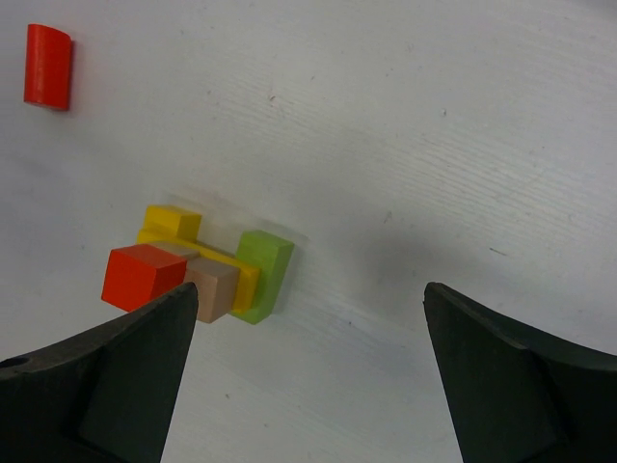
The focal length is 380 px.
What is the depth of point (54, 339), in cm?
28.4
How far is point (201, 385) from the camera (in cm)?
25.7
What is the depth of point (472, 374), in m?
0.103
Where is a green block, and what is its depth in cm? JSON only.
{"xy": [262, 250], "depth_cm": 21.3}
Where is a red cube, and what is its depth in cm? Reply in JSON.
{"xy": [142, 272], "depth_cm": 17.1}
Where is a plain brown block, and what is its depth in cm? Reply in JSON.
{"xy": [215, 279], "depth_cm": 18.1}
